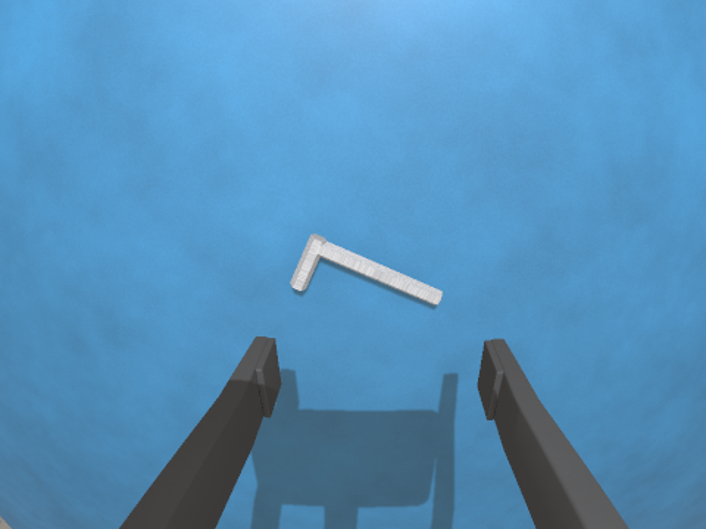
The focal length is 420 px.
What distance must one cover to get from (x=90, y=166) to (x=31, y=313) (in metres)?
0.096

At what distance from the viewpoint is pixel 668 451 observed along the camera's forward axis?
0.211m

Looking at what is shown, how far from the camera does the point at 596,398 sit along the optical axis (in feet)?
0.620

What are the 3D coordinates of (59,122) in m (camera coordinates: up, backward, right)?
(0.061, -0.140, -0.127)

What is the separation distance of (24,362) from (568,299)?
29.6cm

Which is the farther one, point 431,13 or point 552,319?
point 552,319

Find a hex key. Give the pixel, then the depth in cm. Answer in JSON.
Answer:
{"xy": [359, 266], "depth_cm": 15.6}

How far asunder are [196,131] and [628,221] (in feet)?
0.597

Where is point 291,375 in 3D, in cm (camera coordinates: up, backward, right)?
(-5.0, -18.3, -2.8)

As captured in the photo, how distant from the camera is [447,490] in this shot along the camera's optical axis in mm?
214

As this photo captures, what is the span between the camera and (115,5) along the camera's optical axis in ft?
0.404

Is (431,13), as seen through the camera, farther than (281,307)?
No

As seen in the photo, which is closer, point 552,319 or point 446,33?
point 446,33

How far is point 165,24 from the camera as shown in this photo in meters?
0.128

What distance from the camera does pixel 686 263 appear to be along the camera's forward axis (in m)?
0.159

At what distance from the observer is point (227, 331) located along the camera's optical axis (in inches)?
6.89

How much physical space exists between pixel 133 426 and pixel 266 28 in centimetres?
21.2

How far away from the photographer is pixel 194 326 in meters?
0.175
